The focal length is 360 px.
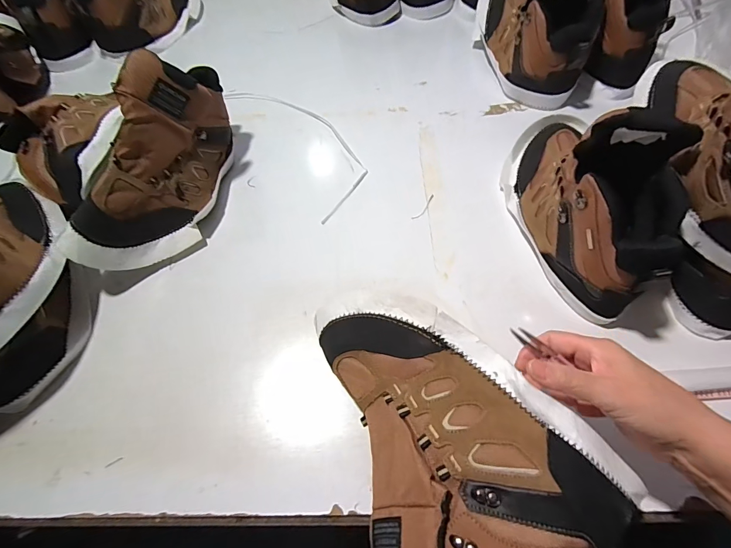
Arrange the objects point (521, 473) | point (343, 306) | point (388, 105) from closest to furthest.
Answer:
point (521, 473), point (343, 306), point (388, 105)

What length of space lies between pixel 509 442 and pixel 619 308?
21.8cm

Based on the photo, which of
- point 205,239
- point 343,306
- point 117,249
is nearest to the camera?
point 343,306

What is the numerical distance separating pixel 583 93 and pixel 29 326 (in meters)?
0.83

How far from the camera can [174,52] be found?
0.77m

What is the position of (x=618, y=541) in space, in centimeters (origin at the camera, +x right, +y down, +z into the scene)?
(17.5, 18.5, 25.2)

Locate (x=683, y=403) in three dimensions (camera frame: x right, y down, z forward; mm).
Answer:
(211, 86, 241)

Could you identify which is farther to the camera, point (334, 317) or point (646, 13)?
point (646, 13)

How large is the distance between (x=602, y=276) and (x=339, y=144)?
406 millimetres

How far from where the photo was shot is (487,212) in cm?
48.9

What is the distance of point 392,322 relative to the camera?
335mm

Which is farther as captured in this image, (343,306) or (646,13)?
(646,13)

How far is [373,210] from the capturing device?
0.51m

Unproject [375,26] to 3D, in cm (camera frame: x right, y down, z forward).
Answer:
(2.2, -52.1, 76.5)

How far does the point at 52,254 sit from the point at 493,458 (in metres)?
0.48

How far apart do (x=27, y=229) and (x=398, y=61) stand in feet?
2.10

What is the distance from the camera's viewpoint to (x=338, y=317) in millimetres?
364

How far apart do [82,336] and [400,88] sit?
611 mm

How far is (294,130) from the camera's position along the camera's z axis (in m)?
0.60

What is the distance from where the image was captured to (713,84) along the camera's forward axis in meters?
0.37

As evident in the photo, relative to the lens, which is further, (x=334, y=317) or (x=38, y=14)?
(x=38, y=14)

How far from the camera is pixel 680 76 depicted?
383 millimetres

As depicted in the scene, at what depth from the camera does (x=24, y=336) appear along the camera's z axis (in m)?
0.36
